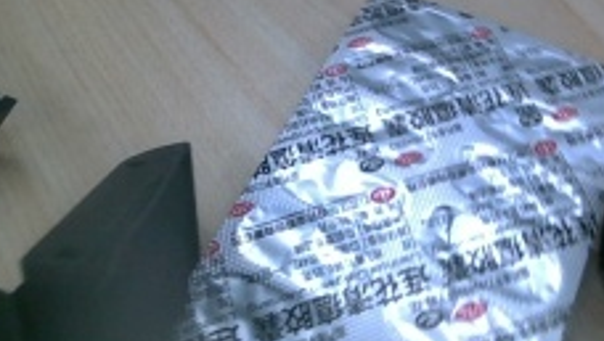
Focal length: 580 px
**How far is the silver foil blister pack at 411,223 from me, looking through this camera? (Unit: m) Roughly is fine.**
0.10 m.

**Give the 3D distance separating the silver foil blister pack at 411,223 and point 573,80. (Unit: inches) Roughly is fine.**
2 in.

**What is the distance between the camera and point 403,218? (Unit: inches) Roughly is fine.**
4 in.

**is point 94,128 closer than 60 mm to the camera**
No.

